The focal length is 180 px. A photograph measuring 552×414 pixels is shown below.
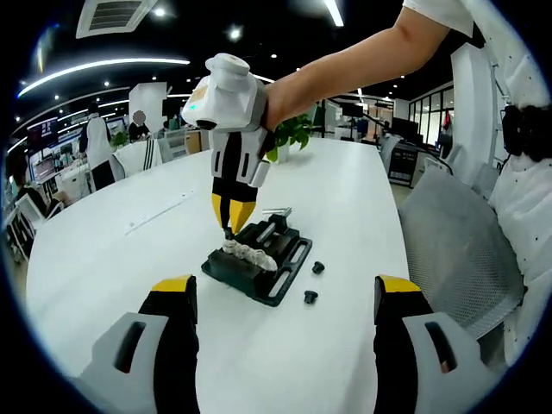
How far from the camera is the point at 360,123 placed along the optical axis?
4561 mm

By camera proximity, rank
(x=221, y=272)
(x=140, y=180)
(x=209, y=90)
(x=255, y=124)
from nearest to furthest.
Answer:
(x=209, y=90) → (x=255, y=124) → (x=221, y=272) → (x=140, y=180)

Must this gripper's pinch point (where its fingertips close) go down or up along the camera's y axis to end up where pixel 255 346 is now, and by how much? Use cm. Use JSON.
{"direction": "down", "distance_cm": 10.6}

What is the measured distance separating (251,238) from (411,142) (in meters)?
3.35

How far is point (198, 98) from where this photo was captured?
14.0 cm

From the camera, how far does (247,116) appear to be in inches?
6.50

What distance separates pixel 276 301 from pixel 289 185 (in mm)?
436

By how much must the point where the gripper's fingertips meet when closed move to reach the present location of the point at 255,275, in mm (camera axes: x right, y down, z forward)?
(-36, 32, 91)

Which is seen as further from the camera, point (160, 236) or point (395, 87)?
point (395, 87)

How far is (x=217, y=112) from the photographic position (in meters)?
0.14

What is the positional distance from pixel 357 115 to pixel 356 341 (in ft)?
16.18

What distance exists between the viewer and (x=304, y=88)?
178mm

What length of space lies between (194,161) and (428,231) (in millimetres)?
1098

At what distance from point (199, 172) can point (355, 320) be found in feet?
2.56

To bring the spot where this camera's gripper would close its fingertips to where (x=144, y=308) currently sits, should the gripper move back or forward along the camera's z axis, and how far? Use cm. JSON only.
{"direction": "back", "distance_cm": 5.8}

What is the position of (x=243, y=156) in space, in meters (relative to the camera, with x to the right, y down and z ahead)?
(-0.044, -0.051, 0.201)

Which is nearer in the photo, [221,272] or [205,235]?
[221,272]

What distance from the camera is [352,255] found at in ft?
0.97

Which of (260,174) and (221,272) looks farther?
(221,272)

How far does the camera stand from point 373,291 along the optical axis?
0.22 m

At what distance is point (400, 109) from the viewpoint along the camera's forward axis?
199.77 inches

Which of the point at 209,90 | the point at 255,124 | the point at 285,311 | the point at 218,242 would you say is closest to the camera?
the point at 209,90

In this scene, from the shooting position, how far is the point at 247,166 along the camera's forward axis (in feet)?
0.67

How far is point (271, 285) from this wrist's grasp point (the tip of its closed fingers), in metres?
0.14

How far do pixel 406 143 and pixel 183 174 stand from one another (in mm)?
3205

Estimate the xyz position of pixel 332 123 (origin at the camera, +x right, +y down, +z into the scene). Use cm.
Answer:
(161.1, -247.5, 532.8)

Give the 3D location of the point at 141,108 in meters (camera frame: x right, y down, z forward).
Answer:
(-4.323, -2.838, 3.771)
